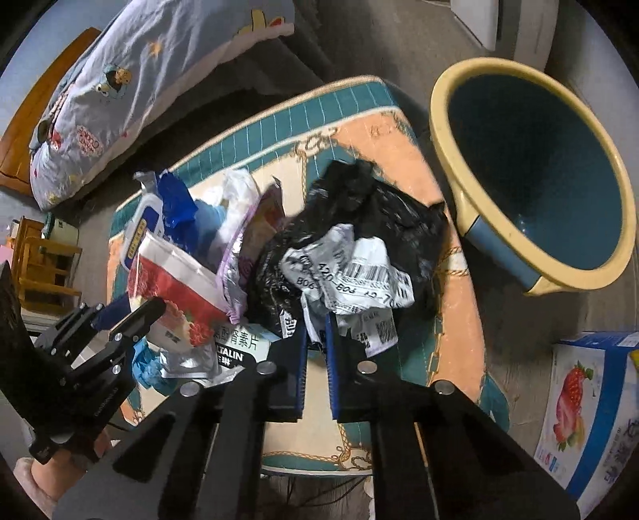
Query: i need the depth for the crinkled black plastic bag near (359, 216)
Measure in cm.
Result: 14.8 centimetres
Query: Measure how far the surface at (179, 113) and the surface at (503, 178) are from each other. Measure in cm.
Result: 74.5 centimetres
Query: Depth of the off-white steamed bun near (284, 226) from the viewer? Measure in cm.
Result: off-white steamed bun not found
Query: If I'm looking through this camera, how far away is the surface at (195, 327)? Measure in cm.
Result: 18.0 centimetres
